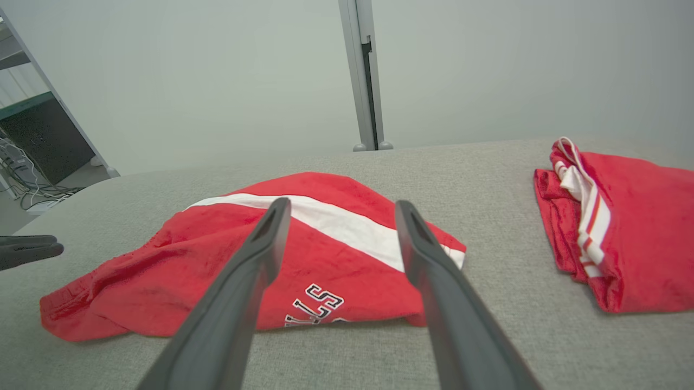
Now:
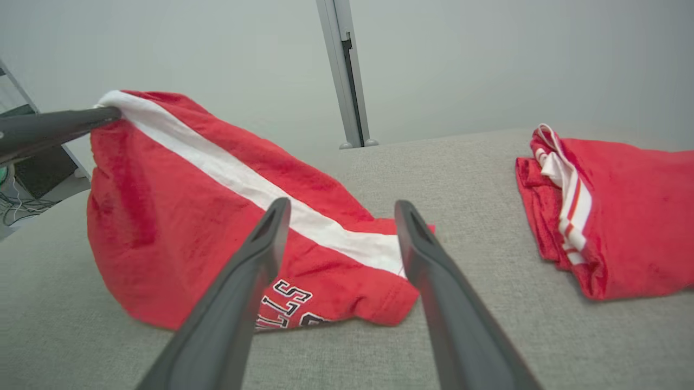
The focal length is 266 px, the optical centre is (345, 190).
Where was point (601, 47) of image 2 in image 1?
[622, 60]
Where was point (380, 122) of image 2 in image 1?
[395, 125]
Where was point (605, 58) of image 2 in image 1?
[625, 71]
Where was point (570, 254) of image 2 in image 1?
[587, 267]
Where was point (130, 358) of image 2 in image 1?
[157, 344]
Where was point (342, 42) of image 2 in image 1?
[362, 45]
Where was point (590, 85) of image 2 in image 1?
[609, 98]
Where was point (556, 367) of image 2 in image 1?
[570, 374]
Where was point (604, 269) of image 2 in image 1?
[621, 283]
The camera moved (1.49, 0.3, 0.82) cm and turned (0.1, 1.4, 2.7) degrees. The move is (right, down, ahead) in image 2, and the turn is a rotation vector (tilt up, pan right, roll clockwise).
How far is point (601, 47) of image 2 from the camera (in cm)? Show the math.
In image 1: (622, 60)
Lens distortion: too large to triangulate
Depth ≈ 51.9 cm
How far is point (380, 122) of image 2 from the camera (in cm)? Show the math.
In image 1: (395, 125)
Lens distortion: small
Without the rotation = (395, 125) rotated by (-0.1, -1.4, -2.7) degrees = (385, 124)
Parallax in x = 385 - 380 = 5 px, too small to triangulate
Depth ≈ 68.7 cm
